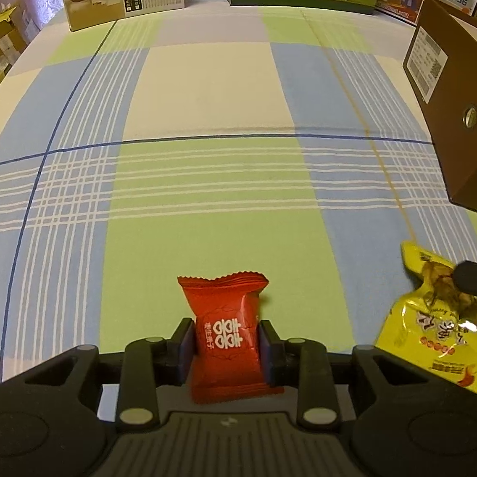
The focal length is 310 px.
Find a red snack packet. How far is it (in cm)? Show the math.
Position in the image: (224, 304)
Edge pixels: (223, 276), (238, 398)
Size in the image = sqrt((238 - 223)**2 + (398 - 276)**2) = 123 px
Actual size ~ 5.9 cm
Distance = focal length * actual size / size in the image = 310 * 5.9 / 123 = 14.9 cm
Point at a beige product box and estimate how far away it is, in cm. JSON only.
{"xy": [91, 4], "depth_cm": 31.9}
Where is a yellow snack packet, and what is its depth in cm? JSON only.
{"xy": [437, 327], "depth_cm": 15.2}
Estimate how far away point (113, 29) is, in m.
0.345
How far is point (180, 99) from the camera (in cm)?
26.5
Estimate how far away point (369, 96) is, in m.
0.283
